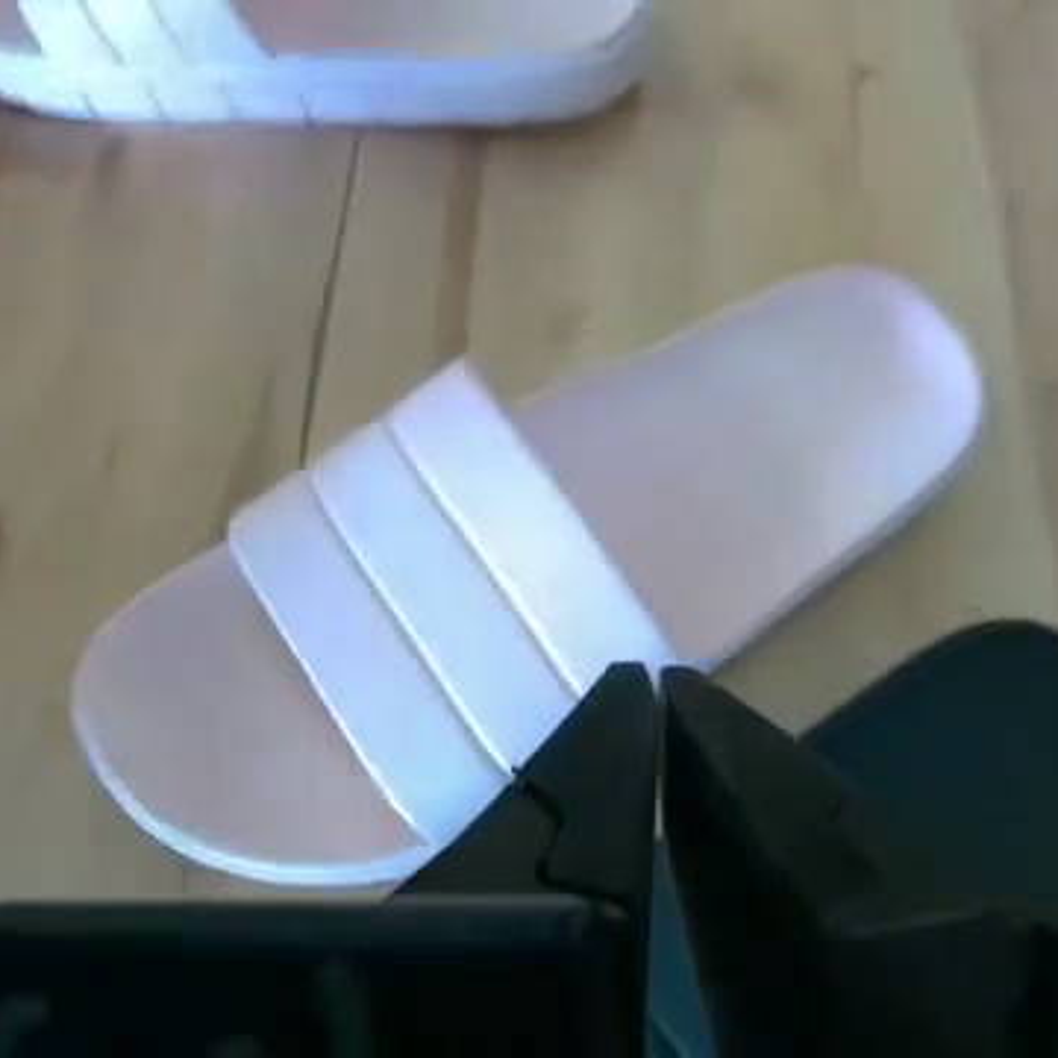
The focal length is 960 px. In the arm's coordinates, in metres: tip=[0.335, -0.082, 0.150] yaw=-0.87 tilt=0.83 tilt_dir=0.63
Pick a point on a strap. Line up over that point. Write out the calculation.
Strap: at (424, 759)
Where the gripper would land: (561, 887)
Gap right in the image ≈ -0.034 m
Gap up in the image ≈ 0.021 m
Image right, in the arm's axes = (cos(yaw), sin(yaw)) = (cos(-0.87), sin(-0.87)) = (0.645, -0.764)
Image up, in the arm's axes = (-sin(yaw), cos(yaw)) = (0.764, 0.645)
Move = gap right × image right + gap up × image up = -0.034 × (0.645, -0.764) + 0.021 × (0.764, 0.645) = (-0.006, 0.040) m
Goal = tip + move = (0.335, -0.082) + (-0.006, 0.040) = (0.329, -0.042) m
Distance to move = √((-0.006)² + 0.040²) = 0.040 m
Lined up to begin with (within 0.02 m)? 0.040 ≥ 0.02, so no
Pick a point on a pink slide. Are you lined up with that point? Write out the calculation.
Pink slide: at (327, 686)
Where the gripper would land: (561, 887)
Gap right in the image ≈ -0.058 m
Gap up in the image ≈ 0.037 m
Image right, in the arm's axes = (cos(yaw), sin(yaw)) = (cos(-0.87), sin(-0.87)) = (0.645, -0.764)
Image up, in the arm's axes = (-sin(yaw), cos(yaw)) = (0.764, 0.645)
Move = gap right × image right + gap up × image up = -0.058 × (0.645, -0.764) + 0.037 × (0.764, 0.645) = (-0.009, 0.068) m
Goal = tip + move = (0.335, -0.082) + (-0.009, 0.068) = (0.326, -0.014) m
Distance to move = √((-0.009)² + 0.068²) = 0.069 m
Lined up (within 0.02 m)? 0.069 ≥ 0.02, so no
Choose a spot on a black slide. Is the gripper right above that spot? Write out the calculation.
Black slide: at (1006, 753)
Where the gripper would land: (561, 887)
Gap right in the image ≈ 0.117 m
Gap up in the image ≈ 0.032 m
Image right, in the arm's axes = (cos(yaw), sin(yaw)) = (cos(-0.87), sin(-0.87)) = (0.645, -0.764)
Image up, in the arm's axes = (-sin(yaw), cos(yaw)) = (0.764, 0.645)
Move = gap right × image right + gap up × image up = 0.117 × (0.645, -0.764) + 0.032 × (0.764, 0.645) = (0.100, -0.069) m
Goal = tip + move = (0.335, -0.082) + (0.100, -0.069) = (0.435, -0.151) m
Distance to move = √(0.100² + (-0.069)²) = 0.121 m
Lined up (within 0.02 m)? 0.121 ≥ 0.02, so no
